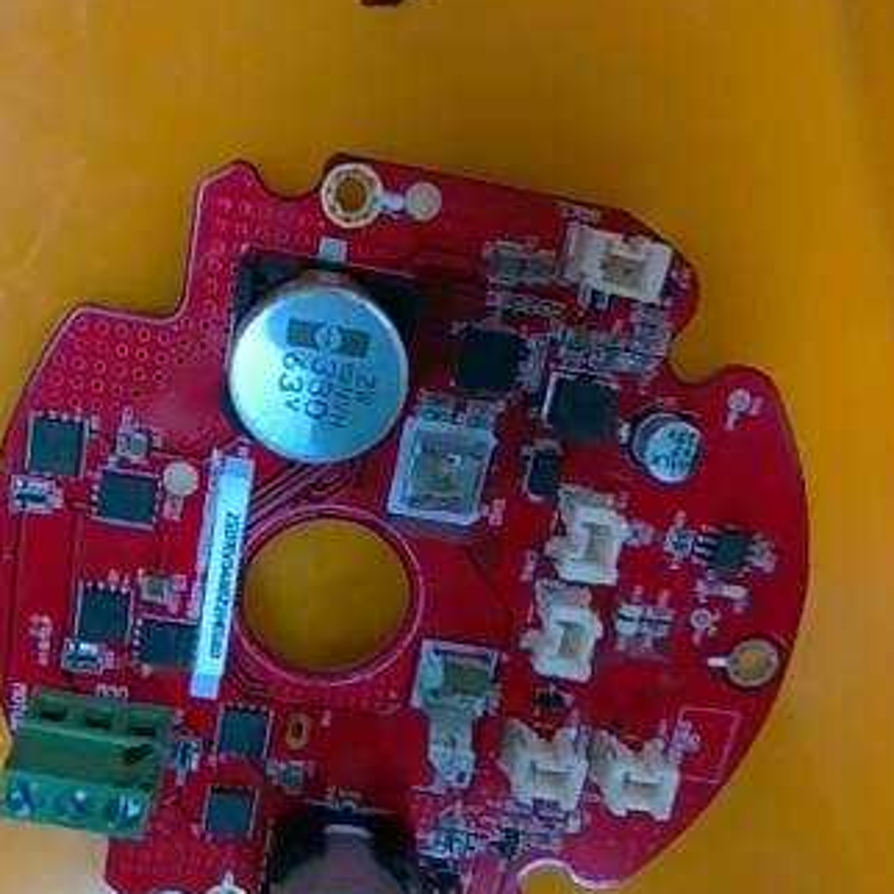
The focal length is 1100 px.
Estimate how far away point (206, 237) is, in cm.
10.8
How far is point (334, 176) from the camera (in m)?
0.11
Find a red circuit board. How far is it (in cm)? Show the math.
Pixel: (667, 639)
Endpoints: (365, 805), (440, 177)
Size in pixels = sqrt((440 - 365)**2 + (805 - 177)**2) = 632 px
True size ~ 7.1 cm
Depth = focal length * true size / size in pixels = 1100 * 7.1 / 632 = 12.4 cm
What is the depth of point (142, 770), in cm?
11.4
